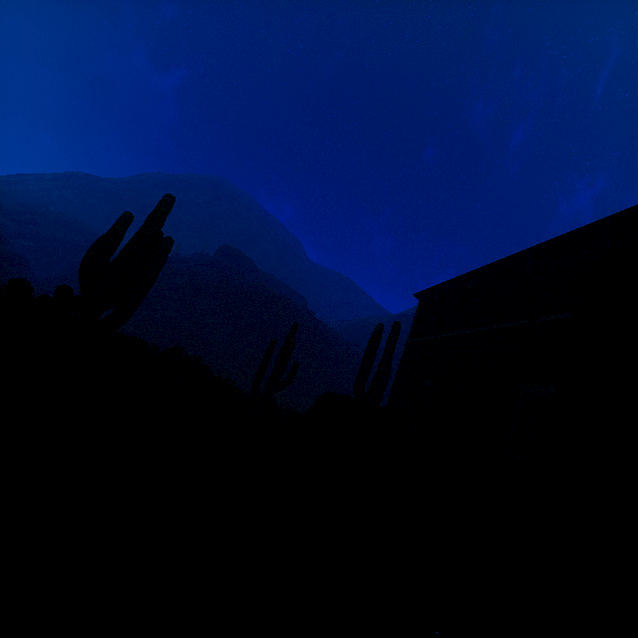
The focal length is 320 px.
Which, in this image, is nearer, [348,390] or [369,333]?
[348,390]

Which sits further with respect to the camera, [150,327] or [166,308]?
[166,308]

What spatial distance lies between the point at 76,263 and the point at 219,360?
28.9 m

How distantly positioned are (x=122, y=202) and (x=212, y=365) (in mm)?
67773

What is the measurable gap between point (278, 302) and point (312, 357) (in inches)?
317

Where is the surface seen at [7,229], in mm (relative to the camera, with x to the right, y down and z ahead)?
(-42786, -12254, 43812)

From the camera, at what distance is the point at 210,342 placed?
29625mm

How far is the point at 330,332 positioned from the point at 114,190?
69187 millimetres

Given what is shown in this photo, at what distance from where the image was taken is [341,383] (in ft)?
113

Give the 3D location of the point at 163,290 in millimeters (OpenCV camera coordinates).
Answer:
(-16719, -3064, 34406)

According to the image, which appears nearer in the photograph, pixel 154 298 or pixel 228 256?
pixel 154 298

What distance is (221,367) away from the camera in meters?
26.4

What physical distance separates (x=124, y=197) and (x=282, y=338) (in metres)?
67.7

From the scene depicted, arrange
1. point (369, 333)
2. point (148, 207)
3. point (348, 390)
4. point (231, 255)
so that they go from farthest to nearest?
point (148, 207), point (369, 333), point (231, 255), point (348, 390)

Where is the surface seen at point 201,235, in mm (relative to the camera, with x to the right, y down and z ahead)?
(-27149, -19293, 73938)

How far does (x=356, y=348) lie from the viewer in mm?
43875

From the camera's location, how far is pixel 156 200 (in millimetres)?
79500

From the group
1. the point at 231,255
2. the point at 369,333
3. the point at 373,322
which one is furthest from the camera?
the point at 373,322

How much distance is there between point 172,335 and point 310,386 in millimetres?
13545

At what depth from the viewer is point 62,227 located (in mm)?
49031

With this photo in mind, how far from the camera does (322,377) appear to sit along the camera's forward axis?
33031mm

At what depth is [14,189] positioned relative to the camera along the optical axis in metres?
61.1

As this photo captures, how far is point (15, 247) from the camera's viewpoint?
43.1m
